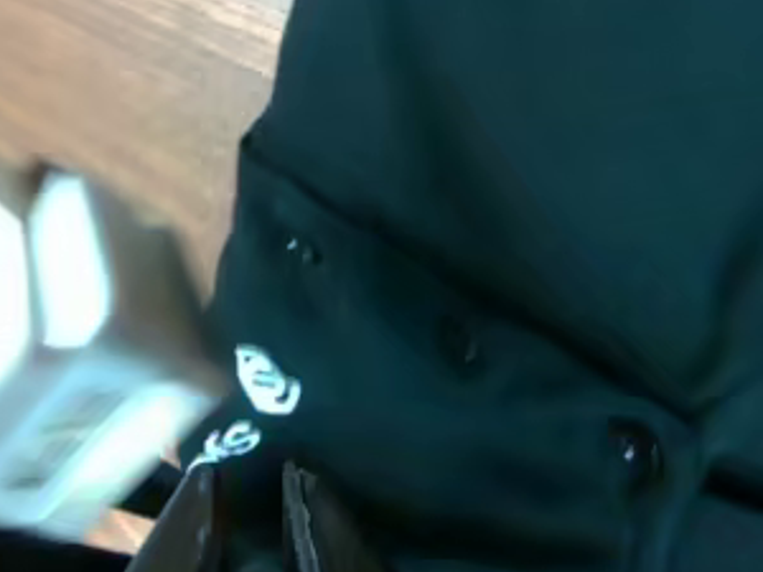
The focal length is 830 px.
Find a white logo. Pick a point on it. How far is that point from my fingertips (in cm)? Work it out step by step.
Where the fingertips would meet: at (272, 504), depth ≈ 9.5 cm
White logo: at (268, 385), depth ≈ 23.7 cm
Forward = object depth − fingertip depth = 23.7 − 9.5 = 14.2 cm
Right of the fingertips ≈ -0.2 cm
Down from the fingertips ≈ 1.8 cm
Distance = √(forward² + right² + down²) = √(14.2² + (-0.2)² + 1.8²) = 14.3 cm
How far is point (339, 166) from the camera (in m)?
0.214
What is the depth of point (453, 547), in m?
0.214
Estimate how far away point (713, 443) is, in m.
0.173
